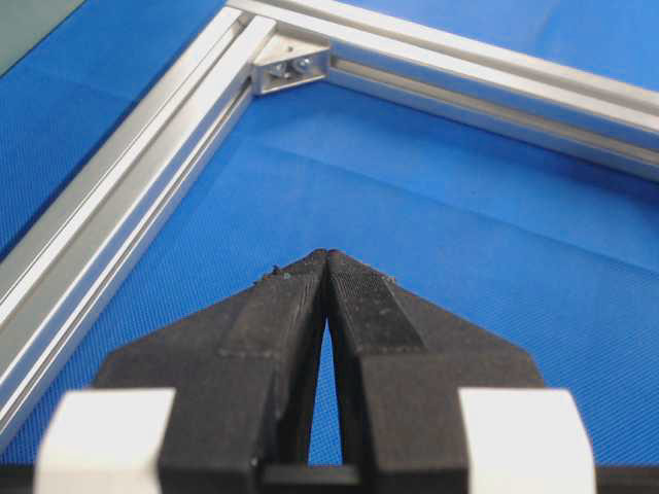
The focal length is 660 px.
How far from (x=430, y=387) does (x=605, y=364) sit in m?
0.197

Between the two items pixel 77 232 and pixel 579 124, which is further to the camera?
pixel 579 124

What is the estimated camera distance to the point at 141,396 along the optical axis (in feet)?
0.231

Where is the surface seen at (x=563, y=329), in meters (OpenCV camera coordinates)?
(0.094, 0.033, 0.250)

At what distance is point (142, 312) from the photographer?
243 millimetres

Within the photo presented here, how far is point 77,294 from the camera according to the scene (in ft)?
0.732

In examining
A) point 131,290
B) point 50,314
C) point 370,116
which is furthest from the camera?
point 370,116

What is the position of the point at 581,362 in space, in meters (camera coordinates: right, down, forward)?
(0.097, 0.045, 0.242)

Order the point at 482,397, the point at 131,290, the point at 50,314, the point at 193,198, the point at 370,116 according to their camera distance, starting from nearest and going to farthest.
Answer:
the point at 482,397 < the point at 50,314 < the point at 131,290 < the point at 193,198 < the point at 370,116

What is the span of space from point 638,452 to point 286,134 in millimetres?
192

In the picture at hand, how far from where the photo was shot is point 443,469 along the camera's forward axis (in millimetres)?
62

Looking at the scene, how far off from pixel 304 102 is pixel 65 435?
0.879 ft

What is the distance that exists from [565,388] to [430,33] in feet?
0.555

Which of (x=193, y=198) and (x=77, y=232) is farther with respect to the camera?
(x=193, y=198)

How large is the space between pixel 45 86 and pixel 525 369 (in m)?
0.301

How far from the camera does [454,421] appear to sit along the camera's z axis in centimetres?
6.6

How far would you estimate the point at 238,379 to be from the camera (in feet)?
0.241

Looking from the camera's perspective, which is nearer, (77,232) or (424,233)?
(77,232)

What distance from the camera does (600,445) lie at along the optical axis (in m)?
0.223

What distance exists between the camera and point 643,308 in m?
0.258

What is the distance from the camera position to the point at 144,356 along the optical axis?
0.255 feet

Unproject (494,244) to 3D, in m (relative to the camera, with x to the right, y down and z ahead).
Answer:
(0.074, 0.001, 0.273)

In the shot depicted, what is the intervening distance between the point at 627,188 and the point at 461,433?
267 millimetres
